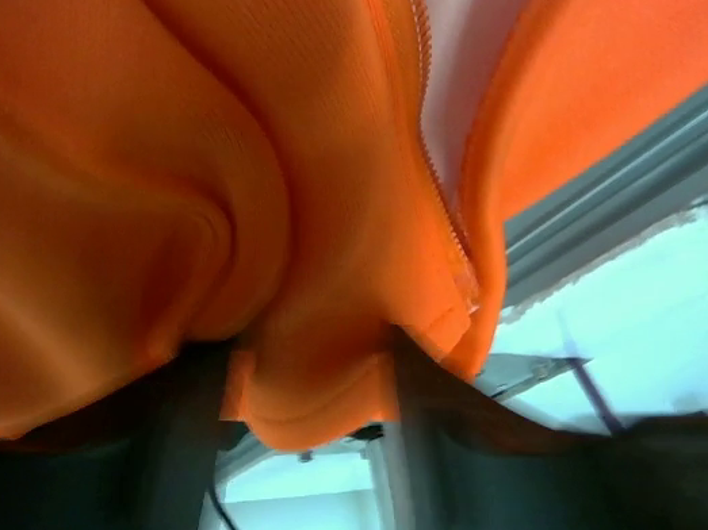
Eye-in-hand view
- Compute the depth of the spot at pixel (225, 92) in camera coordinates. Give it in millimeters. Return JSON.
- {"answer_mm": 90}
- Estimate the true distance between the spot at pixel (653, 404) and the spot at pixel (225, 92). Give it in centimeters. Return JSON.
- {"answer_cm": 60.0}
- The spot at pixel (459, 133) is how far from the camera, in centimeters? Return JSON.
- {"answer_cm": 13.1}
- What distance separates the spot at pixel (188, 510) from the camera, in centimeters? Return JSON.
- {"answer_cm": 9.7}
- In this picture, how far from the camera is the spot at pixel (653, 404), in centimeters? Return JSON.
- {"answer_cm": 55.8}
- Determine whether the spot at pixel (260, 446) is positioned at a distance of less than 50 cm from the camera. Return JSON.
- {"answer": true}
